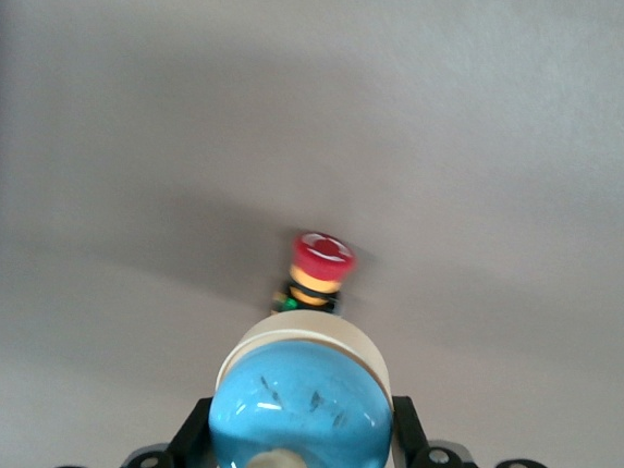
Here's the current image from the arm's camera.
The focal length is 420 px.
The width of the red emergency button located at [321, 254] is 0.038 m.
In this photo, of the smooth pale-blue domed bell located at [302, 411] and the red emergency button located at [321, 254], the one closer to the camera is the smooth pale-blue domed bell.
